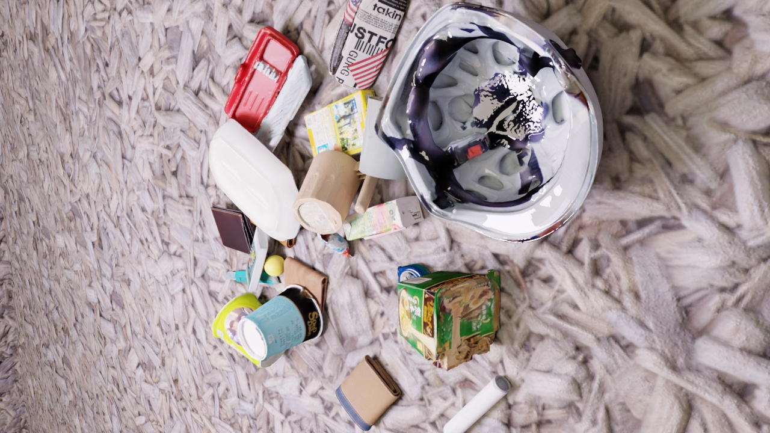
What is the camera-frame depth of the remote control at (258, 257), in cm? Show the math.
Edges: (261, 229), (249, 292)
True size across the line of sight ~ 12.2 cm
Size in pixels = sqrt((261 - 249)**2 + (292 - 229)**2) = 64 px
Focal length ~ 550 px
Distance from the camera = focal length * true size / size in pixels = 550 * 12.2 / 64 = 104.8 cm
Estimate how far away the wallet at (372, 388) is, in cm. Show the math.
Edges: (386, 371), (347, 413)
True size across the line of sight ~ 9.8 cm
Size in pixels = sqrt((386 - 347)**2 + (413 - 371)**2) = 57 px
Distance from the camera = focal length * true size / size in pixels = 550 * 9.8 / 57 = 94.6 cm
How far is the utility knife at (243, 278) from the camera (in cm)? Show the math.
Edges: (225, 275), (279, 279)
True size across the line of sight ~ 11.0 cm
Size in pixels = sqrt((279 - 225)**2 + (279 - 275)**2) = 54 px
Distance from the camera = focal length * true size / size in pixels = 550 * 11.0 / 54 = 112.0 cm
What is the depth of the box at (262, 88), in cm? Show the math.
Edges: (294, 43), (245, 129)
True size across the line of sight ~ 17.2 cm
Size in pixels = sqrt((294 - 245)**2 + (129 - 43)**2) = 99 px
Distance from the camera = focal length * true size / size in pixels = 550 * 17.2 / 99 = 95.6 cm
